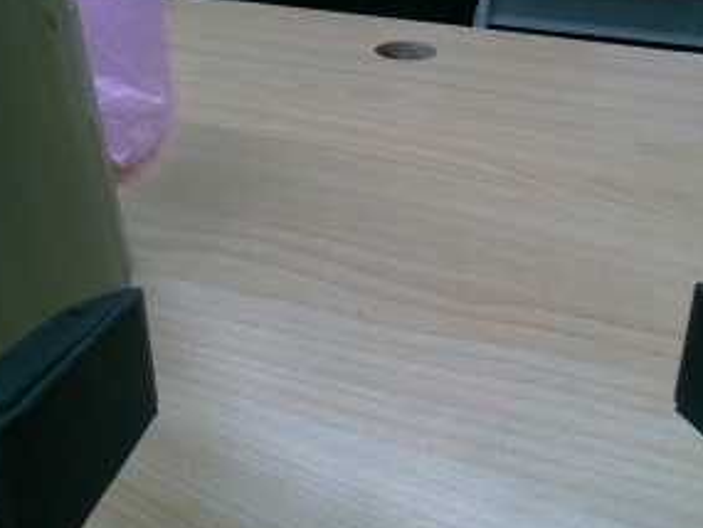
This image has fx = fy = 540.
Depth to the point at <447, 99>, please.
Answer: 35.1 cm
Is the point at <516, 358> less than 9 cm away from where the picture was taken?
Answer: no
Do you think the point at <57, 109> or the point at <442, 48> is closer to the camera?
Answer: the point at <57, 109>
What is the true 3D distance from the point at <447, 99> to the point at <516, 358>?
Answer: 22.0 cm
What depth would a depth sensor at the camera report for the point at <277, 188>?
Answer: 26.5 cm
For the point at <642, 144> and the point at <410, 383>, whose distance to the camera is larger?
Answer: the point at <642, 144>
